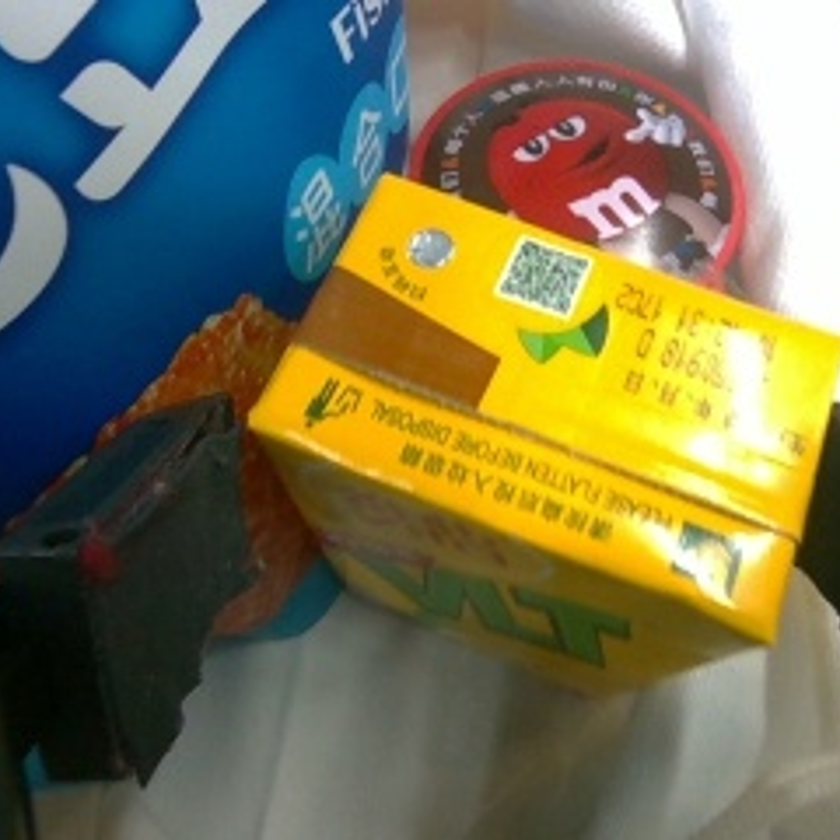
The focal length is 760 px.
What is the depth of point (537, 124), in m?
0.147
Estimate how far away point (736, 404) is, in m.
0.093
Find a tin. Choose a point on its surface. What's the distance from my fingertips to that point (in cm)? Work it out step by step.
Where the fingertips would meet: pixel (515, 471), depth: about 11.4 cm
Tin: pixel (575, 159), depth: about 14.3 cm
Forward = object depth - fingertip depth = 14.3 - 11.4 = 2.9 cm
Right of the fingertips: about 1.4 cm
Down from the fingertips: about -5.7 cm
Total distance = sqrt(forward^2 + right^2 + down^2) = sqrt(2.9^2 + 1.4^2 + (-5.7)^2) = 6.5 cm
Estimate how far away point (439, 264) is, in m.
0.098
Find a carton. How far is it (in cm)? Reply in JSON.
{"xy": [551, 474], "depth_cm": 8.9}
